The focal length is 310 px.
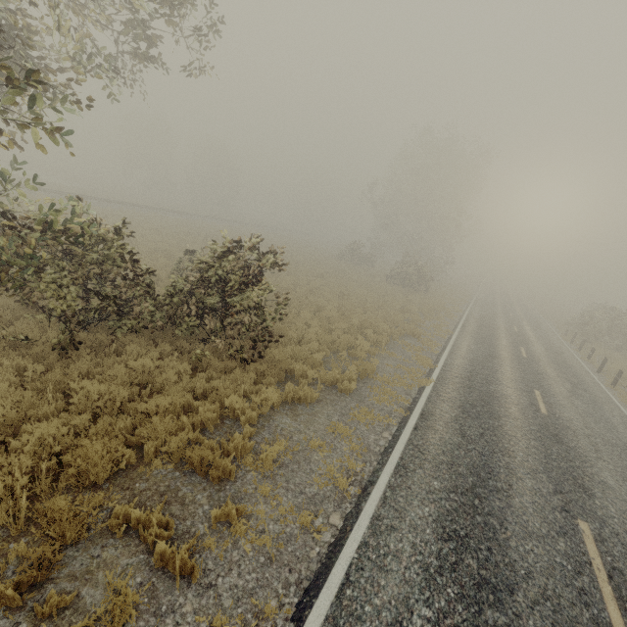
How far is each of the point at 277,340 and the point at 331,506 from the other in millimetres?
4504

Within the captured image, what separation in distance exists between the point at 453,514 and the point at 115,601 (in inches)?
207

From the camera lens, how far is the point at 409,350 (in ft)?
46.6

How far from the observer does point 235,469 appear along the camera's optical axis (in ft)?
17.5

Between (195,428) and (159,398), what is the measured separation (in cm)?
96

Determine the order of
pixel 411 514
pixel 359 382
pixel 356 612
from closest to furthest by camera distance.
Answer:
1. pixel 356 612
2. pixel 411 514
3. pixel 359 382

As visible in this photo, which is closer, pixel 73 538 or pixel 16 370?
pixel 73 538

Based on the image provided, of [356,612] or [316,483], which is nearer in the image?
[356,612]

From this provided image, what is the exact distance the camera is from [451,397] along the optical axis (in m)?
10.3

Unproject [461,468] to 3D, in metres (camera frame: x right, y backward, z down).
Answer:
(3.31, -6.98, 3.46)

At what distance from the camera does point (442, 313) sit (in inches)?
948

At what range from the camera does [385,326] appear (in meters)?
15.3

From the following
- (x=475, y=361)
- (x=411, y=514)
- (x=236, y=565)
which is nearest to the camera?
(x=236, y=565)

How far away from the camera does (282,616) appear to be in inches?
151

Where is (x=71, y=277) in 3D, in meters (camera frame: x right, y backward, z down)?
(-5.23, -6.76, -0.77)

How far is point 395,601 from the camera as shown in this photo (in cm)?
414

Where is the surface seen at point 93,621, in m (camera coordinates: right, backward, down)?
(-2.19, -3.12, 3.06)

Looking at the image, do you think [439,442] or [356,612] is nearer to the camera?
[356,612]
